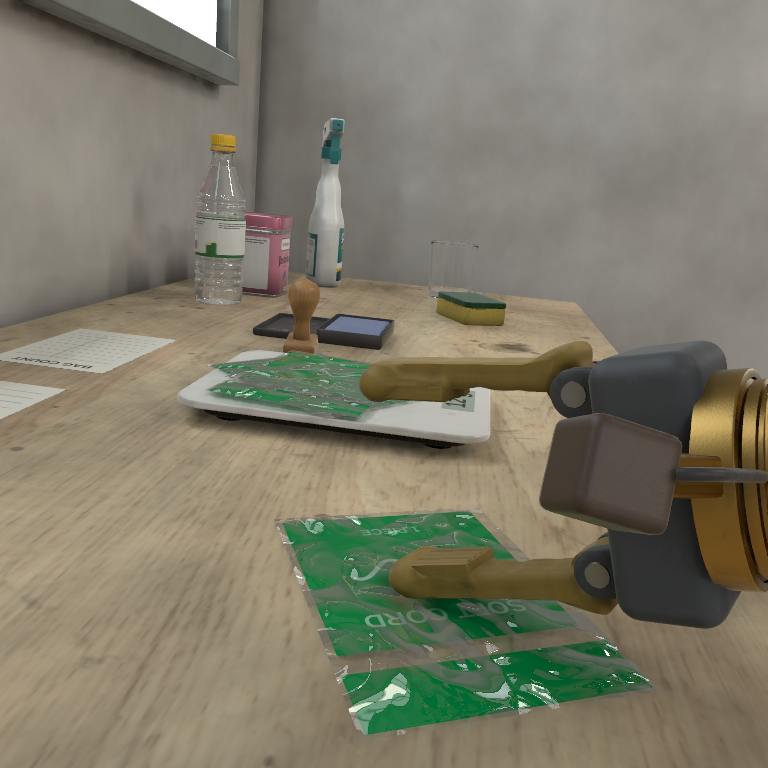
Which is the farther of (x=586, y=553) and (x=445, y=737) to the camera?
(x=586, y=553)

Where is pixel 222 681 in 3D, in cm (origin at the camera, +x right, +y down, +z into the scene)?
(-5.5, 10.2, 24.7)

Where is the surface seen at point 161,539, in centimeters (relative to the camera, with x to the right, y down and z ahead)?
(-10.5, 7.3, 33.8)

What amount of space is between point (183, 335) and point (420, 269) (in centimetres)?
76.7

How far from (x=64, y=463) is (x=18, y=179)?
44.1cm

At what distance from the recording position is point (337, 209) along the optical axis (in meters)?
1.189

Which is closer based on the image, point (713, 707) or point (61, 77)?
point (713, 707)

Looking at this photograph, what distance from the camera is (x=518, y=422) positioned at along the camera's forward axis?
570 mm

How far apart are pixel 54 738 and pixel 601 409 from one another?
19.5cm

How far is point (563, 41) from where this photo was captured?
1.313m

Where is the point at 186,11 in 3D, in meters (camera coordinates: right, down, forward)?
(-0.281, -0.530, 1.025)

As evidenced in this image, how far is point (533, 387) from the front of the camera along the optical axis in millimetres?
259

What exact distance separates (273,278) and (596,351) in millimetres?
469

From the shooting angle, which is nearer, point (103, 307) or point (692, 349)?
point (692, 349)

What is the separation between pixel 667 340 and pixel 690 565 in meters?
1.292

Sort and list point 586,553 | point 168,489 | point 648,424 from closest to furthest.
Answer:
1. point 648,424
2. point 586,553
3. point 168,489

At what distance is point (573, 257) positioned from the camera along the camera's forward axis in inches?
55.27

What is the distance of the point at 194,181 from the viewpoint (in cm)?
115.5

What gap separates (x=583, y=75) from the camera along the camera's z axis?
1323 mm

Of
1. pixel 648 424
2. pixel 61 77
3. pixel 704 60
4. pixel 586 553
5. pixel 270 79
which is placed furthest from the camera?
pixel 270 79

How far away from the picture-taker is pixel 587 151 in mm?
1353

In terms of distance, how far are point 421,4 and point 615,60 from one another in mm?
370

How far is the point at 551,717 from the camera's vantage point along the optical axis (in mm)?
245
